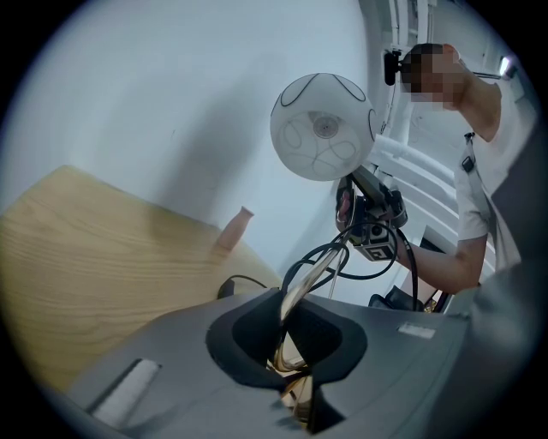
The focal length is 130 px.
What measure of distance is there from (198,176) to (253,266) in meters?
0.32

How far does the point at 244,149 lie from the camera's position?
0.39m

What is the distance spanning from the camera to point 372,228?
7.37 inches

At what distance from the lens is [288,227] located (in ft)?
3.27

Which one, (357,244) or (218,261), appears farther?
(218,261)

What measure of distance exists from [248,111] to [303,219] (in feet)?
3.14

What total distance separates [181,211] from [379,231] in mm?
484

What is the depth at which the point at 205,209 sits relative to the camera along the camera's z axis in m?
0.40

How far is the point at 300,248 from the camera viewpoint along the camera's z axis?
1.36 meters

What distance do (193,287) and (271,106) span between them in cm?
54.7

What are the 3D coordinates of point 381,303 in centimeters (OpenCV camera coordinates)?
(75.5, 59.4, 67.0)

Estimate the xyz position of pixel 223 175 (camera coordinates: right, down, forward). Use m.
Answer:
(-0.166, -0.143, 0.389)

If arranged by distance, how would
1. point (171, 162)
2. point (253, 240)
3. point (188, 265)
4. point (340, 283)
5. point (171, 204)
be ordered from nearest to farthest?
point (188, 265)
point (171, 162)
point (171, 204)
point (253, 240)
point (340, 283)

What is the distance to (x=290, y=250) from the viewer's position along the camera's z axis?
1.35 m

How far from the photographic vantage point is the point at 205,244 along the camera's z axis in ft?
1.00

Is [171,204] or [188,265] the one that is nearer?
[188,265]

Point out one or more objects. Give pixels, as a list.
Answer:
- lamp (323, 127)

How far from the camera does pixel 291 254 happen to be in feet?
4.50
